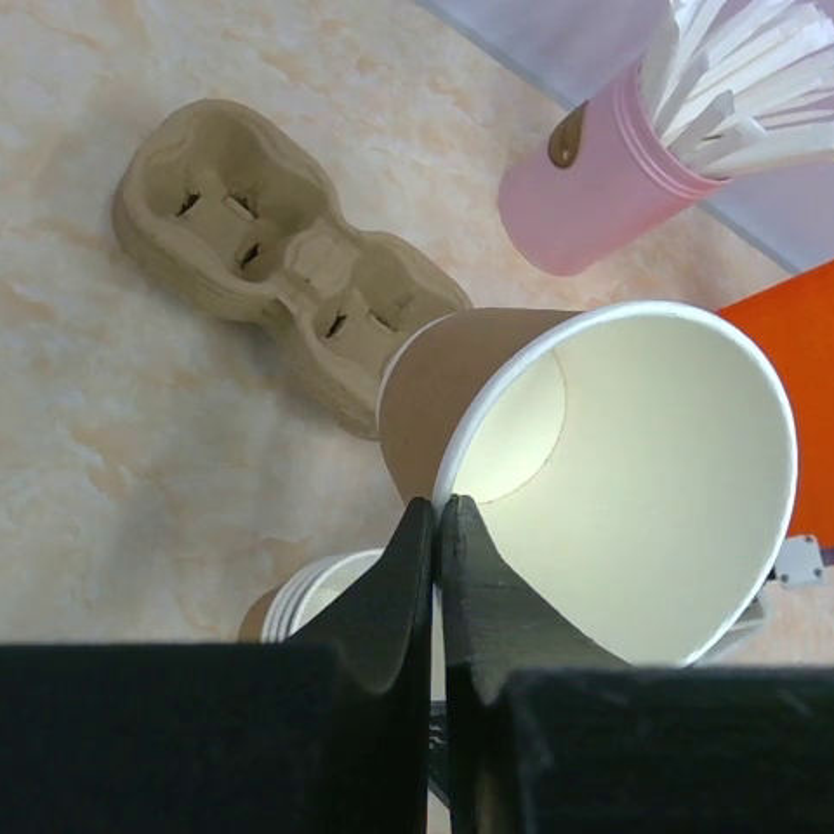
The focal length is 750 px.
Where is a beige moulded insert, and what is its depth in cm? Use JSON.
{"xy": [231, 226], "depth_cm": 44.0}
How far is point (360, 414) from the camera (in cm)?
41.7
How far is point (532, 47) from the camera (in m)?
0.66
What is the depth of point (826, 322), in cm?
54.2
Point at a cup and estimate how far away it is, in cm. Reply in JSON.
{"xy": [600, 186], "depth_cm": 52.7}
